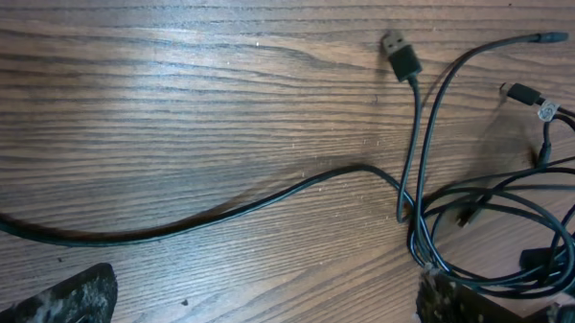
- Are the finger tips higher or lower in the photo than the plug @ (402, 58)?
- Lower
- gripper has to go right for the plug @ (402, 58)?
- Yes
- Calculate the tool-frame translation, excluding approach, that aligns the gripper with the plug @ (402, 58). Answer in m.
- Right 0.086 metres / up 0.050 metres
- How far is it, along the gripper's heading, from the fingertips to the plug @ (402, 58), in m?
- 0.143 metres
